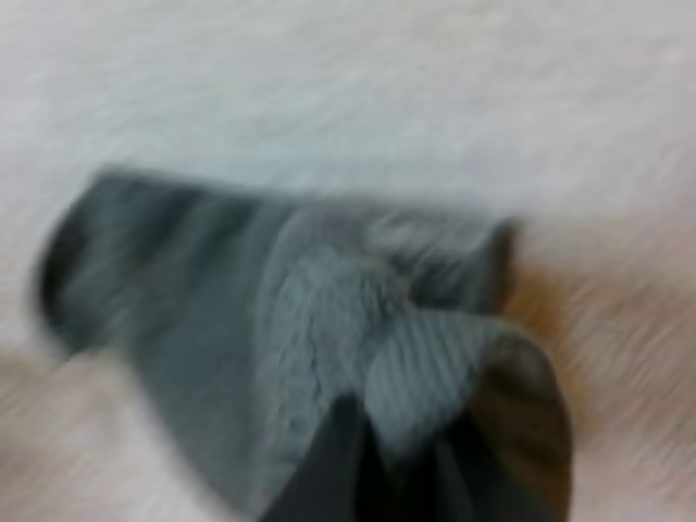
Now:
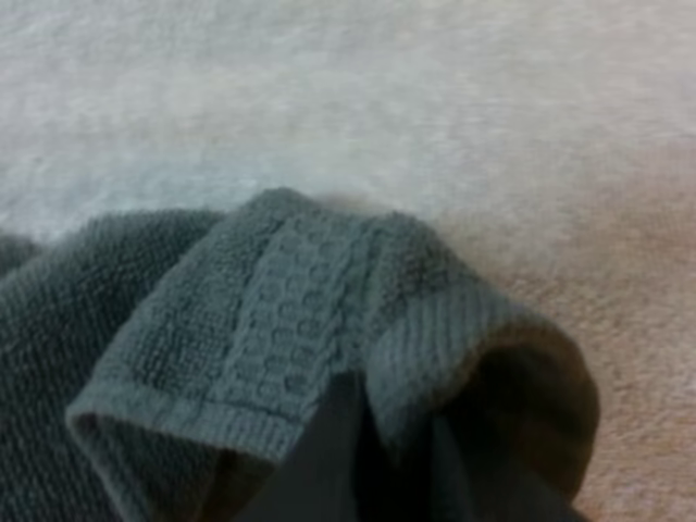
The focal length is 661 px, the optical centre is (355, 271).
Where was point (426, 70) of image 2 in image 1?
[608, 117]
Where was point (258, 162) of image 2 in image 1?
[465, 193]
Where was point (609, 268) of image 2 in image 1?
out of view
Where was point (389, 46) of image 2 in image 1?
[576, 97]
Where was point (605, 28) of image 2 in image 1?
out of view
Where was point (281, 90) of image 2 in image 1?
[484, 135]
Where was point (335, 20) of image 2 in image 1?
[530, 76]
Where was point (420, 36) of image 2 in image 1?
[603, 88]
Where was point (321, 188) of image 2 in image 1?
[516, 214]
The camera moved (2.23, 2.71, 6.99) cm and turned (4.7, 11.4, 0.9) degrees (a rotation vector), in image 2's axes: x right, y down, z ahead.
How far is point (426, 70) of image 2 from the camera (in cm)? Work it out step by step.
In image 1: (608, 117)
Lens distortion: small
Without the rotation = (608, 117) rotated by (-4.7, -11.4, -0.9) degrees = (462, 177)
Parallax in y = 177 − 70 = 107 px
Pixels from centre = 177 − 271 = -94 px
Depth = (focal length × move down − pixels from centre × move ahead) ÷ parallax = (661 × 2.71 − (-94) × 6.99) ÷ 107 = (1791.31 − (-657.06)) ÷ 107 = 2448.37 ÷ 107 = 22.9 cm
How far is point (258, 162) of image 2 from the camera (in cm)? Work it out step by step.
In image 1: (465, 193)
Lens distortion: small
Without the rotation = (465, 193) rotated by (-4.7, -11.4, -0.9) degrees = (331, 248)
Parallax in y = 248 − 162 = 86 px
Pixels from centre = 248 − 271 = -23 px
Depth = (focal length × move down − pixels from centre × move ahead) ÷ parallax = (661 × 2.71 − (-23) × 6.99) ÷ 86 = (1791.31 − (-160.77)) ÷ 86 = 1952.08 ÷ 86 = 22.7 cm
